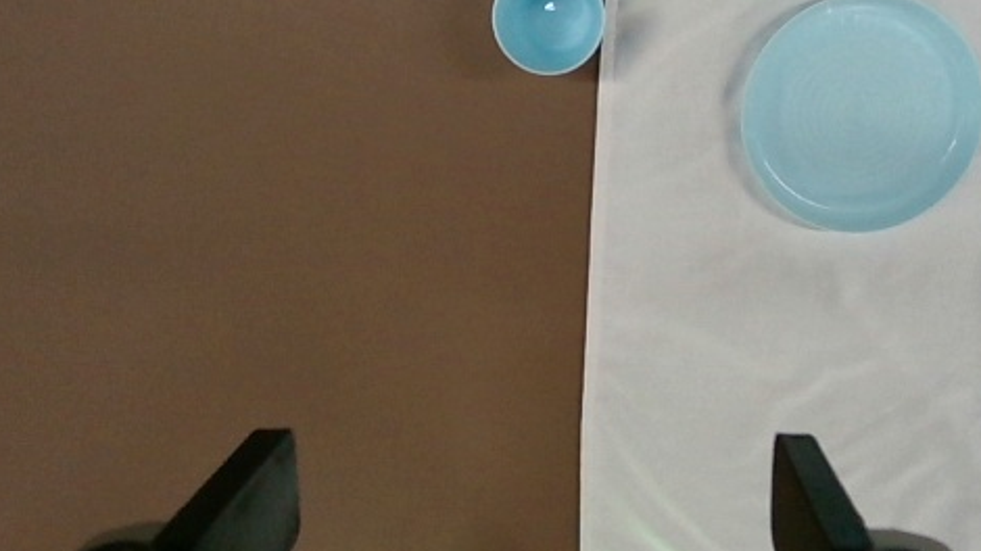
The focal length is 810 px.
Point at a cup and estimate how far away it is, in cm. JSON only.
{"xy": [547, 15], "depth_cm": 59.9}
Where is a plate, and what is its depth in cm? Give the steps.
Location: (863, 109)
Opposite edges: (772, 200), (948, 25)
Size in the image = sqrt((948 - 772)^2 + (200 - 25)^2) = 248 px
Real size ≈ 18.7 cm
Distance = focal length * real size / size in the image = 810 * 18.7 / 248 = 61.1 cm
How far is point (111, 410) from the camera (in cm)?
70.4
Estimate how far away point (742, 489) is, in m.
0.696
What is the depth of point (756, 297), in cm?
66.1
